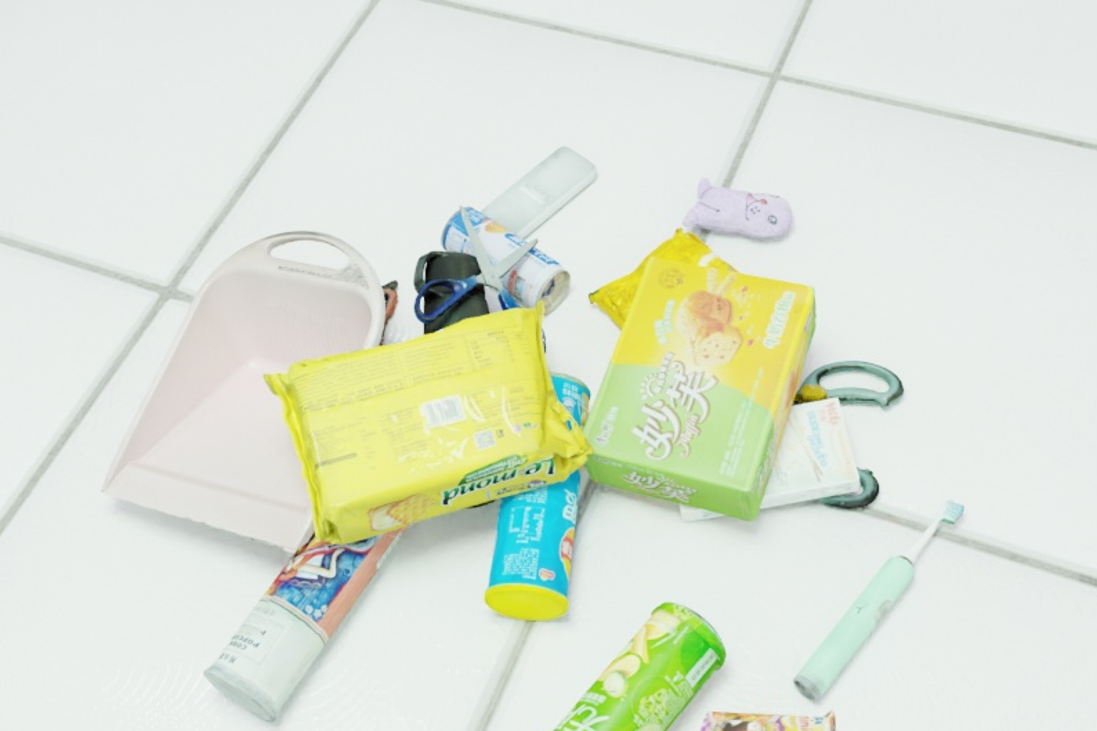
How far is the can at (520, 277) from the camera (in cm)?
127.6
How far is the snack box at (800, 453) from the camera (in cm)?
112.5
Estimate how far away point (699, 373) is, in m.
1.08
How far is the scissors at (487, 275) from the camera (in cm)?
118.8
